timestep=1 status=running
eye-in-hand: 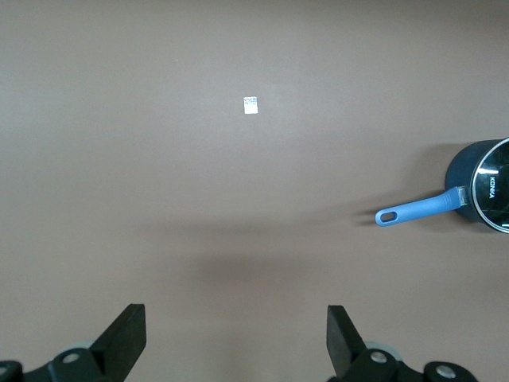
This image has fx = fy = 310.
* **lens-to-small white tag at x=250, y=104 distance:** 58.3 cm
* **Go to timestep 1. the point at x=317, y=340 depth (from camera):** 63.9 cm
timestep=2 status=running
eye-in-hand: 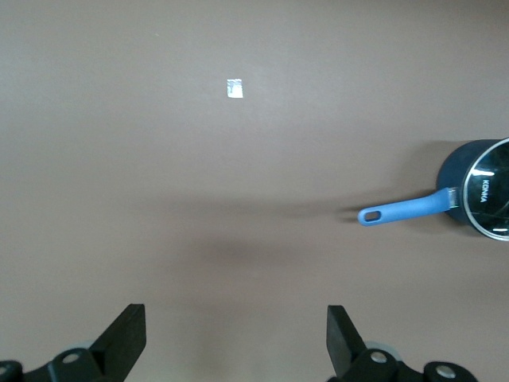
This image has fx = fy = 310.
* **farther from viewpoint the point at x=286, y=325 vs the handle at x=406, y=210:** the point at x=286, y=325
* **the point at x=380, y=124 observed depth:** 55.2 cm
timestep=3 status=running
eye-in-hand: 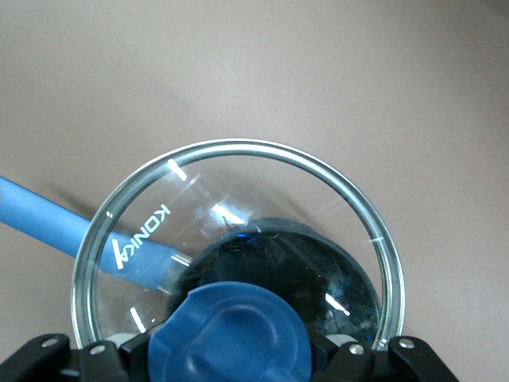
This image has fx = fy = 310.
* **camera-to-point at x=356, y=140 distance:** 30.8 cm
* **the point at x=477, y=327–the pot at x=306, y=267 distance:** 26.5 cm
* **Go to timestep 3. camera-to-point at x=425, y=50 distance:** 30.0 cm
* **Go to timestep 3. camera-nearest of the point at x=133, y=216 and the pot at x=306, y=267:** the pot at x=306, y=267
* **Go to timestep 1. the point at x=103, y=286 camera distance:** 62.5 cm
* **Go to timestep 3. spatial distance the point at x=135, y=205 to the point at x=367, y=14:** 28.1 cm
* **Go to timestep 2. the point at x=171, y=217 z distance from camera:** 58.2 cm
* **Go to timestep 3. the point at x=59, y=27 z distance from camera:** 30.5 cm
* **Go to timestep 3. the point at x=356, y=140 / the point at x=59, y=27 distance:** 31.7 cm
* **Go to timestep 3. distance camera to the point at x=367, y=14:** 29.9 cm
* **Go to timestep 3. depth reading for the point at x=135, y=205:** 23.9 cm
